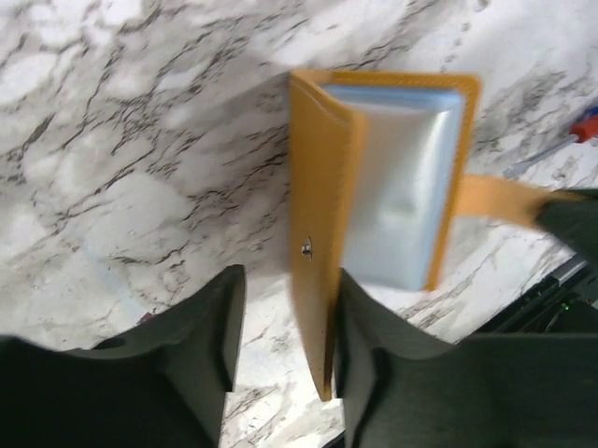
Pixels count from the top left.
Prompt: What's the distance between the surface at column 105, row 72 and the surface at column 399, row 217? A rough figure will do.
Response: About 12cm.

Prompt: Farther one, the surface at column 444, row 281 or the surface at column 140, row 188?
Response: The surface at column 444, row 281.

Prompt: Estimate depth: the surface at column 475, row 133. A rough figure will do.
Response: About 22cm.

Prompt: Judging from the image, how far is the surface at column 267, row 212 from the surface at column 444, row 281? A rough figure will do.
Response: About 17cm.

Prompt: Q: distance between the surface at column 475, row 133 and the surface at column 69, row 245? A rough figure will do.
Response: About 22cm.

